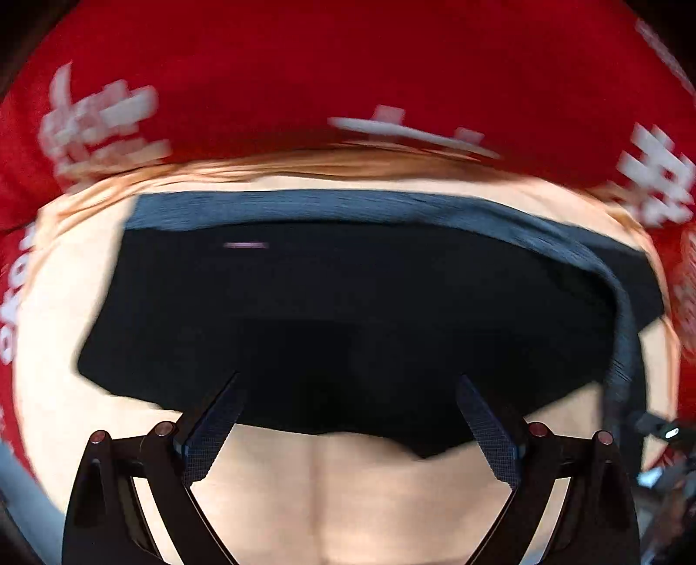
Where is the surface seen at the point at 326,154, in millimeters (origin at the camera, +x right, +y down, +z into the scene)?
(-19, -134, 223)

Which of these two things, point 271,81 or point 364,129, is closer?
point 271,81

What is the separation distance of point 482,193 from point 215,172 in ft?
0.89

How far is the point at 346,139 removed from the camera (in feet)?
0.67

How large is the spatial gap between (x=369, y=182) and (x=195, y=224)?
16.9cm

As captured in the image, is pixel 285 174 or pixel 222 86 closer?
pixel 222 86

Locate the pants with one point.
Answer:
(348, 304)

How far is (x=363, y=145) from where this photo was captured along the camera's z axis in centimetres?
21.3

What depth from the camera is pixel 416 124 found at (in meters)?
0.18

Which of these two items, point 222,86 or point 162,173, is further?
point 162,173

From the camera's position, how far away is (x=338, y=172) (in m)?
0.23

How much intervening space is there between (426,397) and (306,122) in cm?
24.3

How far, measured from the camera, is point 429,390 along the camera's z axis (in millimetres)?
190

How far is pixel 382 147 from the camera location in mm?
216

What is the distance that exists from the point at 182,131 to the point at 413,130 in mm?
209

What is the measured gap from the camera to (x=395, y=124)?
18.4 centimetres

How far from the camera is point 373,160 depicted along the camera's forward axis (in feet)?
0.74

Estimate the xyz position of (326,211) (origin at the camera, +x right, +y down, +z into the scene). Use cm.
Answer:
(-1.7, -7.4, 21.8)
